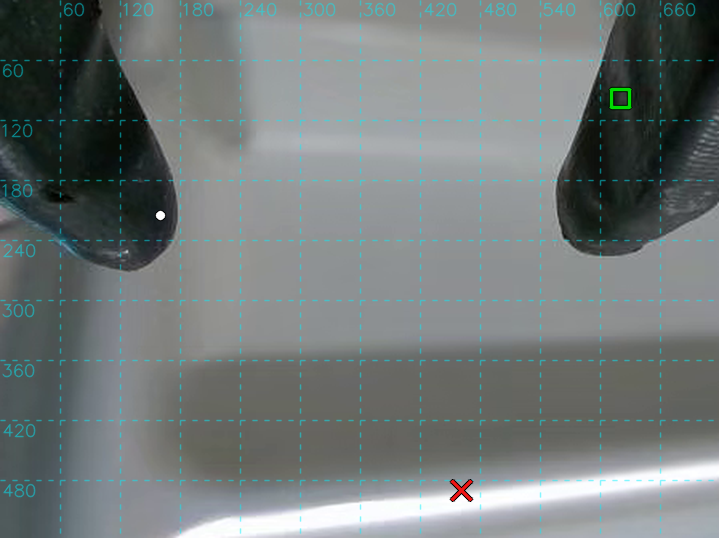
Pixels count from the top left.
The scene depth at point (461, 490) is 17.9 centimeters.
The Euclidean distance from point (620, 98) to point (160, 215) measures 6.7 centimeters.
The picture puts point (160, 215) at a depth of 10.1 centimeters.
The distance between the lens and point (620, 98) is 7.7 centimeters.
